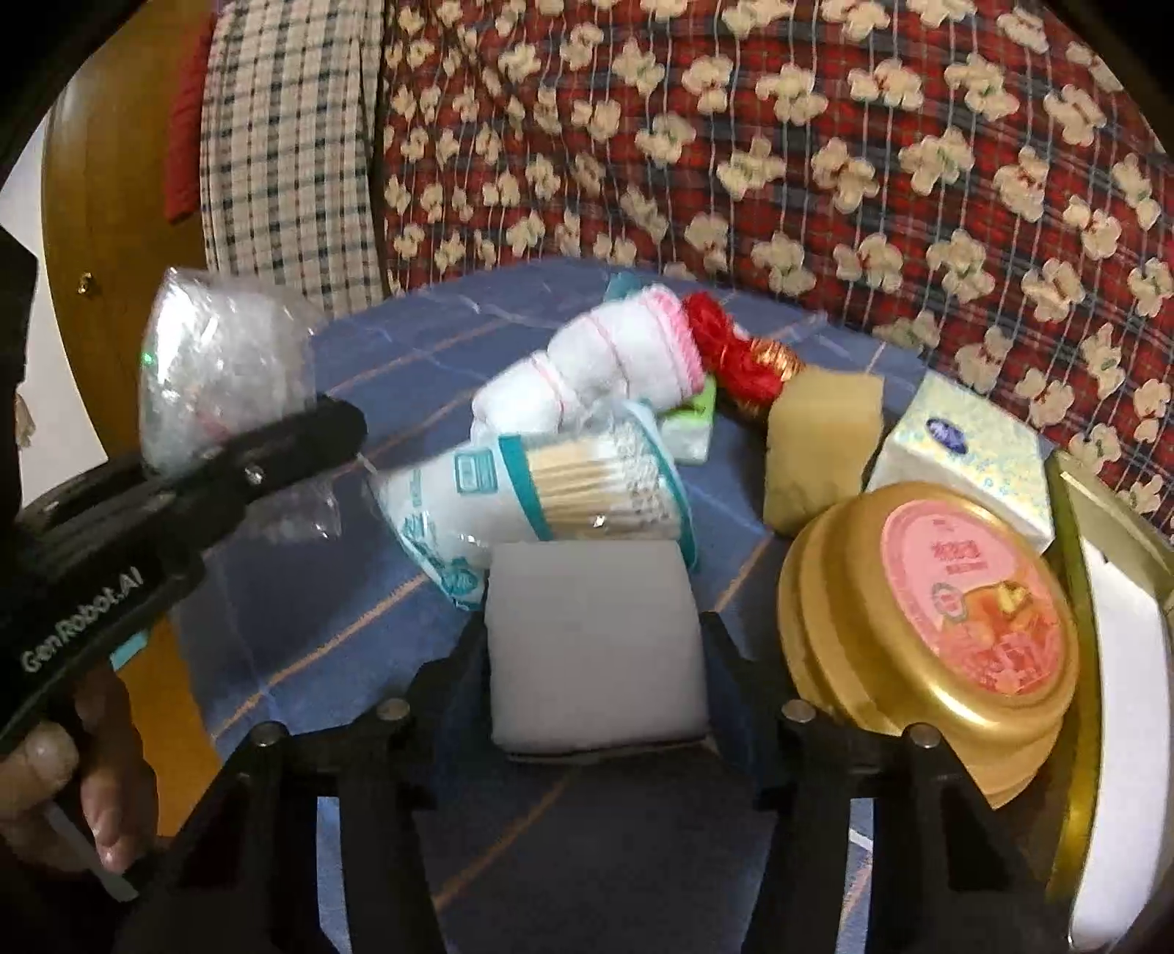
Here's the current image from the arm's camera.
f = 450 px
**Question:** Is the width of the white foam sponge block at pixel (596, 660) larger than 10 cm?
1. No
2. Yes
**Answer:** 1

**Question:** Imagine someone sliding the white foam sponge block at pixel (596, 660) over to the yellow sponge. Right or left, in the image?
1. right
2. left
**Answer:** 1

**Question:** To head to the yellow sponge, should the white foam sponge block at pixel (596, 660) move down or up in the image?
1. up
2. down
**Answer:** 1

